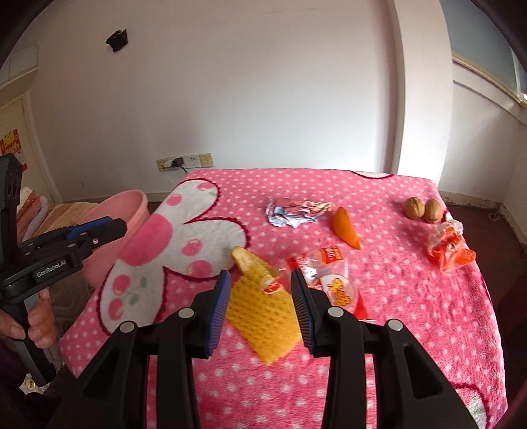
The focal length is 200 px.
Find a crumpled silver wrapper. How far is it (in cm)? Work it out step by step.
Pixel: (293, 211)
Endpoints: (264, 212), (322, 214)
Span in pixels = sqrt((322 - 264)**2 + (214 - 212)**2) = 58 px
True span ~ 8.1 cm
Distance from the camera = focal length * true span / span in pixels = 200 * 8.1 / 58 = 27.9 cm
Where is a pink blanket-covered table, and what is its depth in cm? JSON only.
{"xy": [421, 320], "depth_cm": 13.3}
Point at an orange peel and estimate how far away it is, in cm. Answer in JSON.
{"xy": [346, 227], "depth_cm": 22.7}
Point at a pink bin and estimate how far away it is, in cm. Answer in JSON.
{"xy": [122, 211], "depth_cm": 39.7}
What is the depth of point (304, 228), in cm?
26.3
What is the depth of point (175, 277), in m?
0.223
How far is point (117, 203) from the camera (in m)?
0.388
